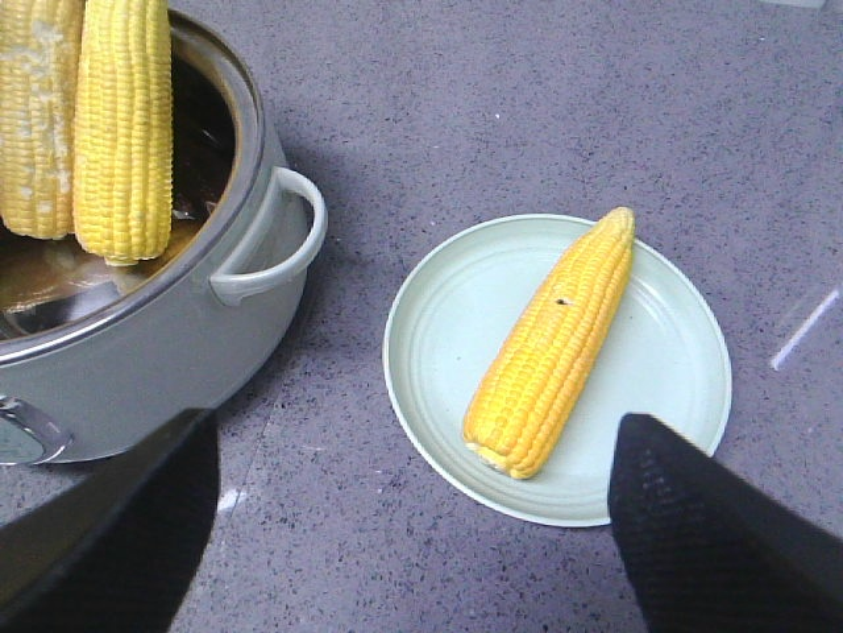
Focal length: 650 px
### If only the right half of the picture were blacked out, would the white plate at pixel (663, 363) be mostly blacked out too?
yes

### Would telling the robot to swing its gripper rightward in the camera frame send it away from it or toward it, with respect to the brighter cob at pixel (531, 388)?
toward it

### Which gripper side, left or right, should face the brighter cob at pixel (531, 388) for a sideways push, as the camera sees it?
right

